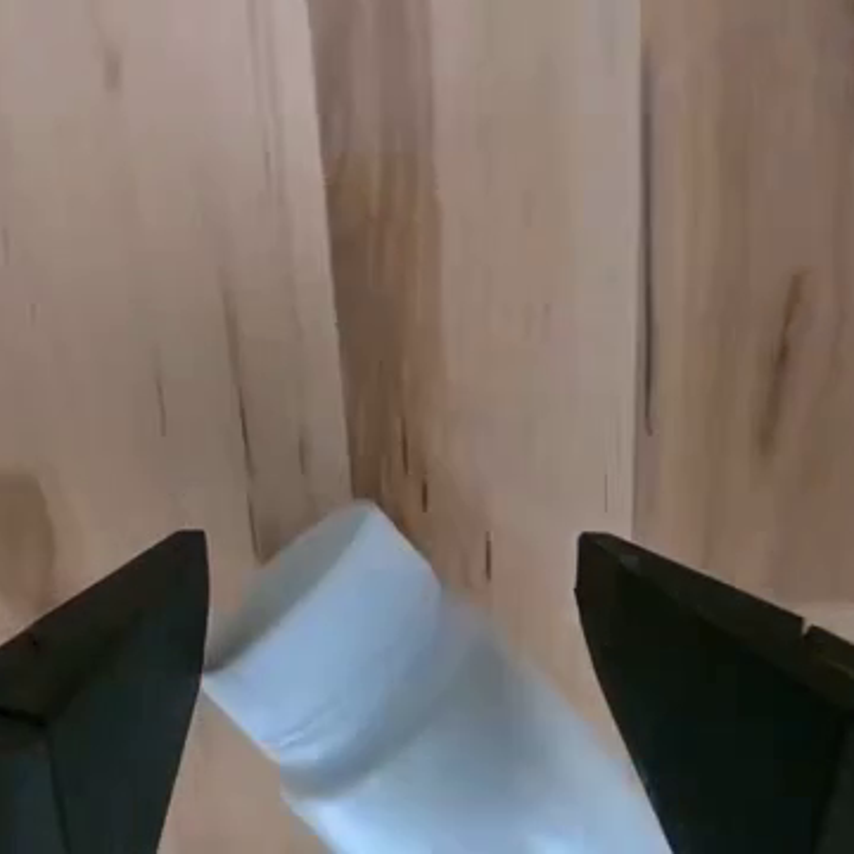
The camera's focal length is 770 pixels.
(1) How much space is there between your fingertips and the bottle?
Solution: 3 centimeters.
